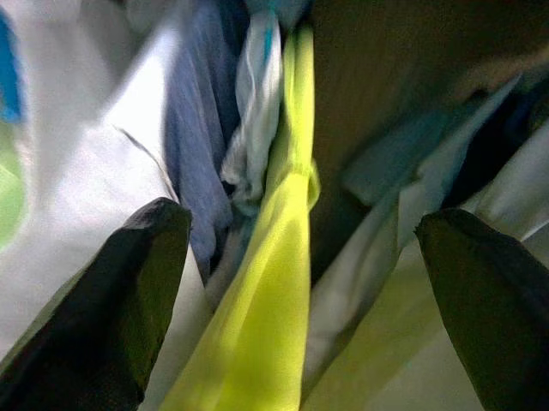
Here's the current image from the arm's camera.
Determine whether the point at <528, 121> is positioned farther from the camera than the yellow-green strap at <274, 283>. Yes.
Determine whether the point at <145, 142> is positioned farther from the camera than the point at <193, 51>. No.
Determine whether the point at <232, 81> is positioned farther from the camera than the point at <275, 223>. Yes.
Determine whether the point at <220, 51> is positioned farther from the camera than the point at <256, 378>. Yes.
How far is the yellow-green strap at <274, 283> away from the point at <220, 51>? No need to be exact. Answer in a sentence. The distance separating the yellow-green strap at <274, 283> and the point at <220, 51> is roughly 0.11 m.
Kindly provide the distance between the point at <528, 121> and the point at <256, 378>. No need to be exact. Answer in a sentence. The distance of the point at <528, 121> from the point at <256, 378> is about 0.30 m.
Say how far the point at <232, 81> is from the point at <145, 142>. No need to be exact. Answer in a sentence. The distance separating the point at <232, 81> and the point at <145, 142> is roughly 0.06 m.
How far is it from the point at <193, 51> over to the point at <275, 223>? No need to be exact. Answer in a sentence. Measured point to point, the point at <193, 51> and the point at <275, 223> are 0.09 m apart.
